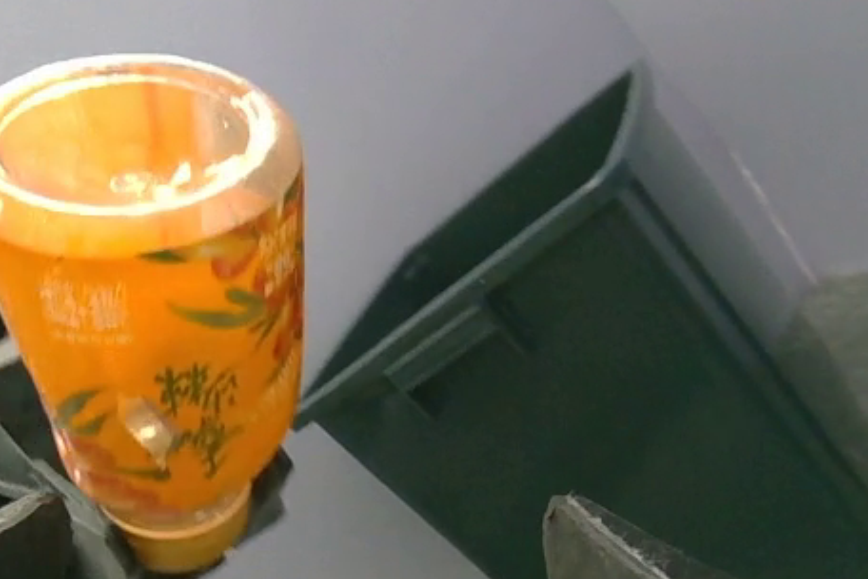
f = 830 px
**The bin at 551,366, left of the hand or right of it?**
With respect to the fingers, the bin at 551,366 is located on the right.

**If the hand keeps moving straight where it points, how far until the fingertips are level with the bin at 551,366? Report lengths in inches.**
The bin at 551,366 lies ahead of the gripper tips, along the gripper axis, by 9.2in.

